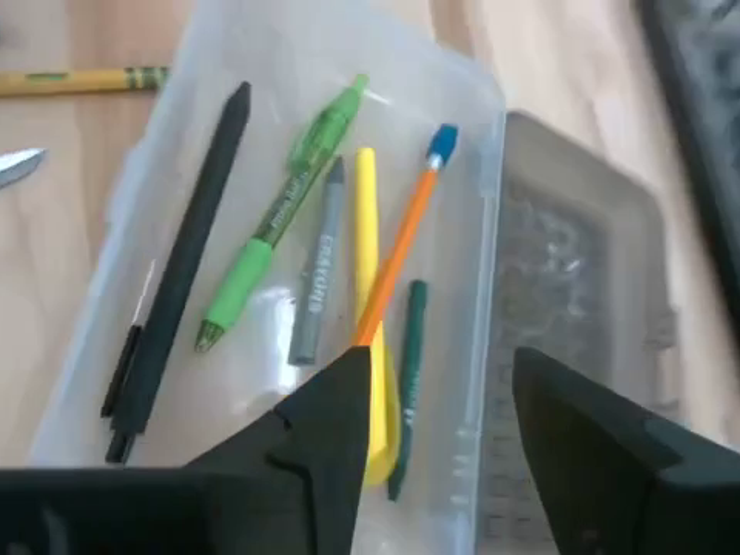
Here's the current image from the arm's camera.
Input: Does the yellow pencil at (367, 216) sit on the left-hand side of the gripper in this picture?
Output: Yes.
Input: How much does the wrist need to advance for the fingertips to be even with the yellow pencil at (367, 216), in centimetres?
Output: Around 10.8 cm forward.
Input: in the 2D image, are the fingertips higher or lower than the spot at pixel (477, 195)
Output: The fingertips are lower in the 2D image.
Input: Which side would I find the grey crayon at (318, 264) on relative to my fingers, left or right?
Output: Left, no doubt.
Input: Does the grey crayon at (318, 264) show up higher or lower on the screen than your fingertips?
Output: The grey crayon at (318, 264) is higher in the image.
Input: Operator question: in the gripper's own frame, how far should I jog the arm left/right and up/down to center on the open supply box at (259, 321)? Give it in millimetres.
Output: The in-plane displacement from the gripper axis to the open supply box at (259, 321) amounts to 61 mm left and 24 mm down.
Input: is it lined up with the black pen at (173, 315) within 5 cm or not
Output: No.
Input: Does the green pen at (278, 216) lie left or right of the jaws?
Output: Pretty sure it's left.
